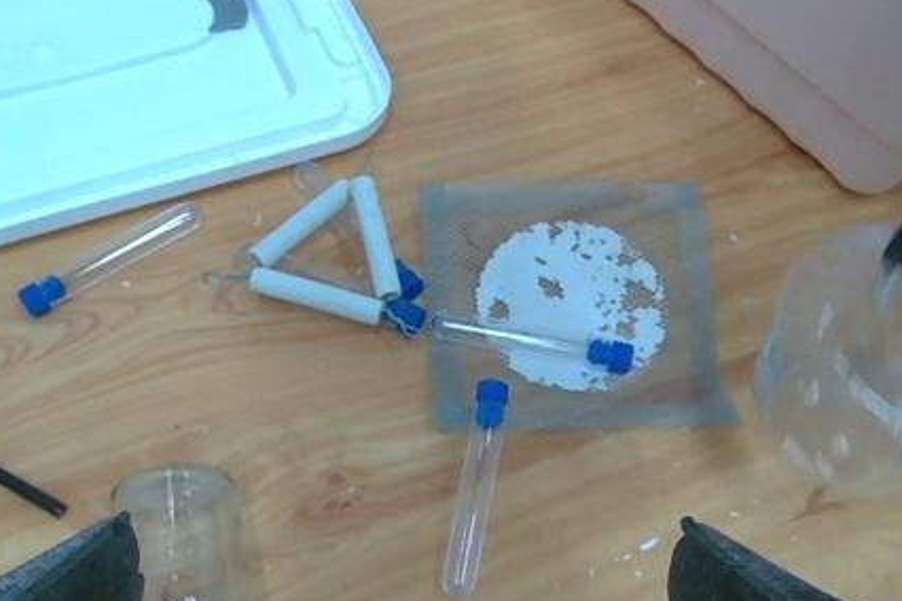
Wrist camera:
To slide the blue cap at pixel [612, 352] toward the tiny blue-capped tube at pixel [475, 489], which way should I push it, right or left, from the camera's view? left
In a left-right mirrored copy of the photo, which side of the tiny blue-capped tube at pixel [475, 489] is the blue cap at pixel [612, 352] on, right or left? left
